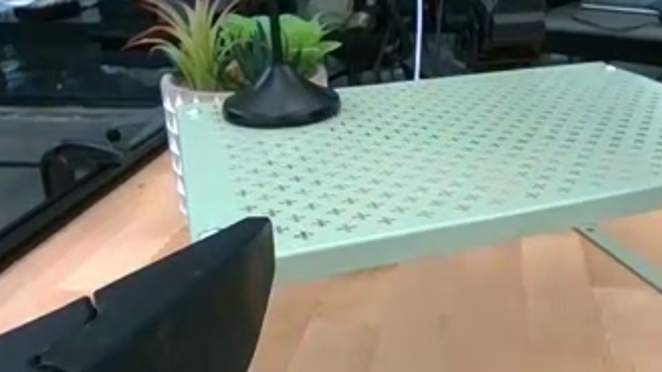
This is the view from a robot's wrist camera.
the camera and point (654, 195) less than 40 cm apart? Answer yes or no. Yes
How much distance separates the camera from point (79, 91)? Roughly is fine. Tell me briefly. That's 374 cm.
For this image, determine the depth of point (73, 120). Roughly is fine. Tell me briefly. Depth: 376 cm.
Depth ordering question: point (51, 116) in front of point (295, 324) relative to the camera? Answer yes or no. No
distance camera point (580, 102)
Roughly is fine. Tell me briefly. Maybe 39 cm.
